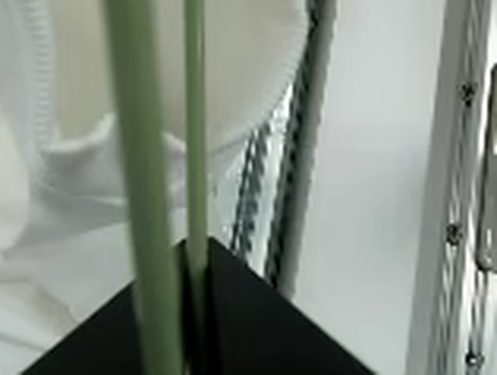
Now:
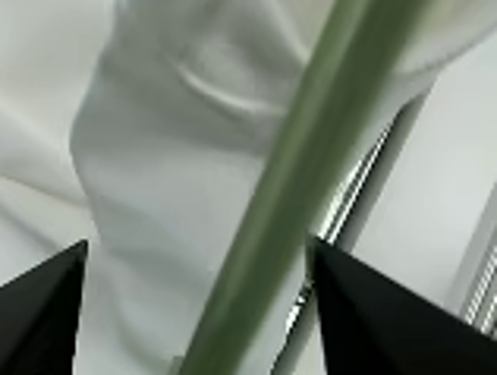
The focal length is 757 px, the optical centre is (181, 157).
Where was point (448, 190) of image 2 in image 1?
[391, 95]
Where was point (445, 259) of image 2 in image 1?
[412, 166]
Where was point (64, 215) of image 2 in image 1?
out of view
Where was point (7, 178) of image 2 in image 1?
out of view
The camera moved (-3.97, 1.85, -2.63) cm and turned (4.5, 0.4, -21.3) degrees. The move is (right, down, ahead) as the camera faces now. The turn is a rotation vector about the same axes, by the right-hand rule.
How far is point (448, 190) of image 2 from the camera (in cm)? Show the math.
Same point in image 1: (391, 95)
Lens distortion: small
Corrected for the turn = (391, 95) rotated by (-4.5, -0.4, 21.3) degrees = (383, 233)
Disparity in x = 383 - 448 = -65 px
Pixels from centre = 383 - 181 = 202 px
Depth = (focal length · move right - pixels from centre · move ahead) / disparity = (757 · (-3.97) - 202 · (-2.63)) / (-65) = (-3005.29 - (-531.26)) / (-65) = -2474.03 / (-65) = 38.1 cm
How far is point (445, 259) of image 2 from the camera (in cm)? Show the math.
Same point in image 1: (412, 166)
Lens distortion: small
Corrected for the turn = (412, 166) rotated by (-4.5, -0.4, 21.3) degrees = (378, 307)
Disparity in x = 378 - 445 = -67 px
Pixels from centre = 378 - 181 = 197 px
Depth = (focal length · move right - pixels from centre · move ahead) / disparity = (757 · (-3.97) - 197 · (-2.63)) / (-67) = (-3005.29 - (-518.11)) / (-67) = -2487.18 / (-67) = 37.1 cm
